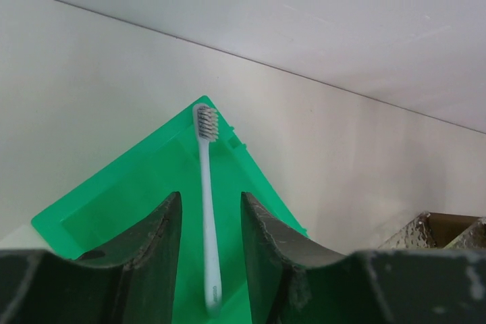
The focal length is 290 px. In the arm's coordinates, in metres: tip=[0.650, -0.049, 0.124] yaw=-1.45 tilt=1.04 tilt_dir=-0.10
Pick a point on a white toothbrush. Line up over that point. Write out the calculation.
White toothbrush: at (205, 116)
Where the gripper would land: (171, 197)
Gap right in the picture ≈ 0.002 m
Gap up in the picture ≈ 0.046 m
Picture right, in the arm's axes = (cos(yaw), sin(yaw)) = (cos(-1.45), sin(-1.45)) = (0.121, -0.993)
Picture up, in the arm's axes = (-sin(yaw), cos(yaw)) = (0.993, 0.121)
Move = gap right × picture right + gap up × picture up = 0.002 × (0.121, -0.993) + 0.046 × (0.993, 0.121) = (0.046, 0.004) m
Goal = tip + move = (0.650, -0.049) + (0.046, 0.004) = (0.696, -0.045) m
Distance to move = √(0.046² + 0.004²) = 0.046 m
Already lined up (within 0.02 m)? 0.046 ≥ 0.02, so no
